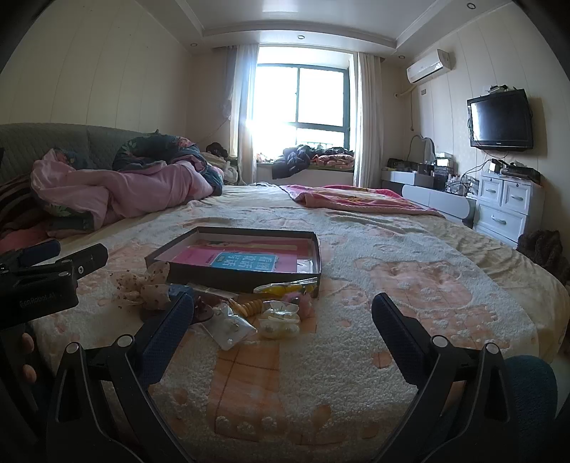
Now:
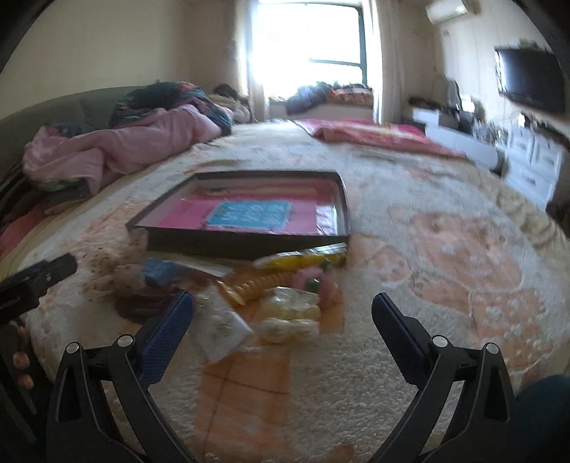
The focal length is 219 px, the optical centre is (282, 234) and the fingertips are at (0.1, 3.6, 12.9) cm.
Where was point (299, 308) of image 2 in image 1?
[285, 314]
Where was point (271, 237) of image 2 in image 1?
[263, 273]
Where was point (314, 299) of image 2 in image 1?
[296, 308]
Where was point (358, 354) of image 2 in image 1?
[327, 345]
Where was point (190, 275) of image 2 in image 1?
[206, 296]
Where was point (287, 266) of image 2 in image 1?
[276, 292]
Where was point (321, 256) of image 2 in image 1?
[300, 285]
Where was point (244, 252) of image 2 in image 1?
[243, 285]
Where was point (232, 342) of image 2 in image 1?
[240, 335]
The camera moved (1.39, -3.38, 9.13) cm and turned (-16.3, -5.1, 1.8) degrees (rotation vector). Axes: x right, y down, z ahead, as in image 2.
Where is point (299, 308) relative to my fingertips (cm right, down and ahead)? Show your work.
Match in image 1: (285, 314)
Lens distortion: small
Without the rotation = (285, 314) rotated by (16.3, 5.1, -1.8) degrees = (305, 248)
Parallax in y = 248 − 308 = -60 px
Pixels from centre = 248 − 234 = 14 px
Depth = (focal length × move down − pixels from centre × move ahead) / parallax = (219 × (-3.38) − 14 × 9.13) / (-60) = (-740.22 − 127.82) / (-60) = -868.04 / (-60) = 14.5 cm
Right of the camera ≈ 1.2 cm
Down from the camera ≈ 5.2 cm
From the fingertips = (right, down, depth) − fingertips = (1.2, 5.2, 14.5) − (0.1, 3.6, 12.9) = (1.1, 1.6, 1.6) cm
Between the fingers? no
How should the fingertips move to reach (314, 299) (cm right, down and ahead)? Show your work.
Match in image 1: (296, 308)
Lens distortion: small
Without the rotation = (296, 308) rotated by (16.3, 5.1, -1.8) degrees = (316, 243)
Parallax in y = 243 − 299 = -56 px
Pixels from centre = 243 − 234 = 9 px
Depth = (focal length × move down − pixels from centre × move ahead) / parallax = (219 × (-3.38) − 9 × 9.13) / (-56) = (-740.22 − 82.17) / (-56) = -822.39 / (-56) = 14.7 cm
Right of the camera ≈ 2.2 cm
Down from the camera ≈ 4.6 cm
From the fingertips = (right, down, depth) − fingertips = (2.2, 4.6, 14.7) − (0.1, 3.6, 12.9) = (2.1, 1.0, 1.8) cm
Between the fingers? maybe
